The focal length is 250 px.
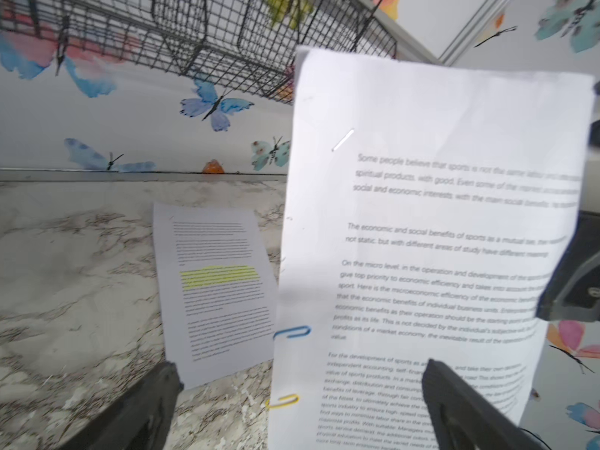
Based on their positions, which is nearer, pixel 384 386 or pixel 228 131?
pixel 384 386

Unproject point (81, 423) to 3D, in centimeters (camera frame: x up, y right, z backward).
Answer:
(-20.4, -24.1, -26.8)

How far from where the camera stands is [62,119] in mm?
368

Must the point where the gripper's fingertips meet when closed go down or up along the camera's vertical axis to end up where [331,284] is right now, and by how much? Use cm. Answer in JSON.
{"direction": "up", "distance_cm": 2.3}

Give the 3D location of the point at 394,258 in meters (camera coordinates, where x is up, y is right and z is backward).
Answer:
(-0.016, 0.049, -0.131)

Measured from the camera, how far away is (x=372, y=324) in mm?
139

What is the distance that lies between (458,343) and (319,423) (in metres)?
0.095

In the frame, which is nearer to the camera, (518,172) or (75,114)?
(518,172)

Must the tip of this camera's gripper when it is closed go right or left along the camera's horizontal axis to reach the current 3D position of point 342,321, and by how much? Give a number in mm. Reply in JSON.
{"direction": "right", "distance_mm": 25}

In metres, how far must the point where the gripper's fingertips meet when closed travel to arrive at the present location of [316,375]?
0.060

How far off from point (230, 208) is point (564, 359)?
84.7 centimetres

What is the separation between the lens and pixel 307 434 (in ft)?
0.518

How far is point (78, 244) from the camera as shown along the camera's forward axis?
361mm

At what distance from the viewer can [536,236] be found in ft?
0.412

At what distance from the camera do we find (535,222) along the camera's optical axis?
124mm

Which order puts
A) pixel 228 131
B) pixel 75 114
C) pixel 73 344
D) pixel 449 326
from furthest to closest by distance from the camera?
1. pixel 228 131
2. pixel 75 114
3. pixel 73 344
4. pixel 449 326

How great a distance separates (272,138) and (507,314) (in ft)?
1.902

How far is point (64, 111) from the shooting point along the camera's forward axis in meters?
0.362

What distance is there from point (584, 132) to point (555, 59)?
687 millimetres

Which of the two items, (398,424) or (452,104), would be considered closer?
(452,104)

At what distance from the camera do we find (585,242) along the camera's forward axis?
0.486 ft

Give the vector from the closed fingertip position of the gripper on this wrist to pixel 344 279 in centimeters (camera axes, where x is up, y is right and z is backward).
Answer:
(2.5, 2.5, -3.9)

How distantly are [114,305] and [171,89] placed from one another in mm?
328

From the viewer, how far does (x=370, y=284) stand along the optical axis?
0.441ft

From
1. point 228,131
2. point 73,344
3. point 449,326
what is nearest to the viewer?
point 449,326

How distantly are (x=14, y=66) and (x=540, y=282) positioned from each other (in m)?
0.543

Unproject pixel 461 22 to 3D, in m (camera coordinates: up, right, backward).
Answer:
(0.453, 0.384, -0.618)
